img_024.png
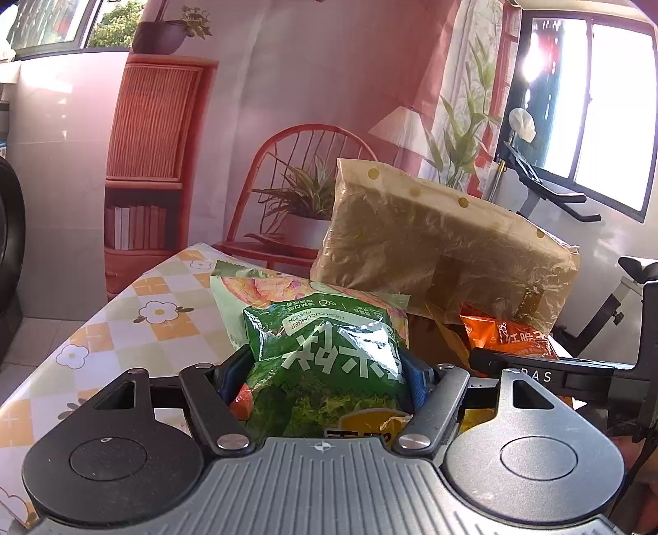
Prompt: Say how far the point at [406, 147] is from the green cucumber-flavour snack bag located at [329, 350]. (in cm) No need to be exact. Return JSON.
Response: {"estimate_cm": 86}

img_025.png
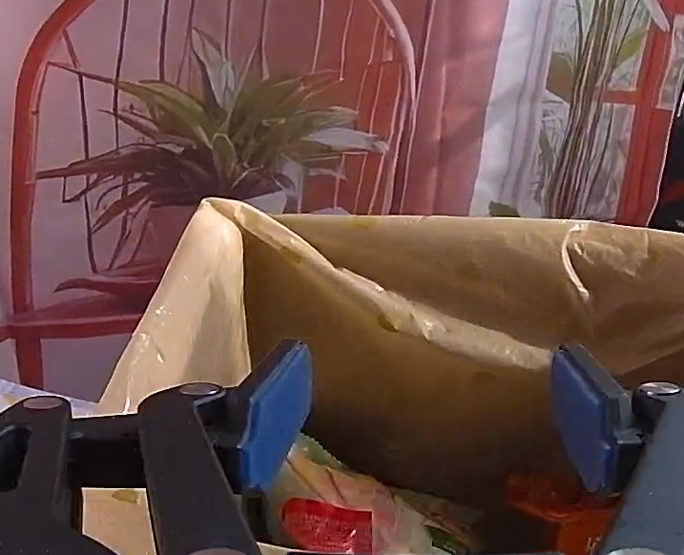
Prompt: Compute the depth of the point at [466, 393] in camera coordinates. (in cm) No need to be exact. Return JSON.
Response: {"estimate_cm": 34}

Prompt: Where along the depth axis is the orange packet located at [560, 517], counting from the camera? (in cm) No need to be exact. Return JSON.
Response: {"estimate_cm": 34}

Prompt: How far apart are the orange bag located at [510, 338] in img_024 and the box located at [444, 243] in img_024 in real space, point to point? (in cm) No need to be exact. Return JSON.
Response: {"estimate_cm": 11}

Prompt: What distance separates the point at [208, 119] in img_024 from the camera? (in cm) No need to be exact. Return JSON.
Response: {"estimate_cm": 57}

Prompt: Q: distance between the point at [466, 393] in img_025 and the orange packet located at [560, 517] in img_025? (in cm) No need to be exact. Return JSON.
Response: {"estimate_cm": 8}

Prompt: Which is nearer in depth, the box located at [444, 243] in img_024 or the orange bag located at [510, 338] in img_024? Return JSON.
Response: {"estimate": "orange bag"}

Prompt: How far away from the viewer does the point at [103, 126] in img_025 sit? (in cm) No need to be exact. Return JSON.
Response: {"estimate_cm": 57}

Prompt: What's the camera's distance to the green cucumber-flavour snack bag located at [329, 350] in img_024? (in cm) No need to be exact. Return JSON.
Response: {"estimate_cm": 11}

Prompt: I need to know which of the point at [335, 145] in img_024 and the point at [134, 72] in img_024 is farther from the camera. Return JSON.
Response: {"estimate": "point at [335, 145] in img_024"}

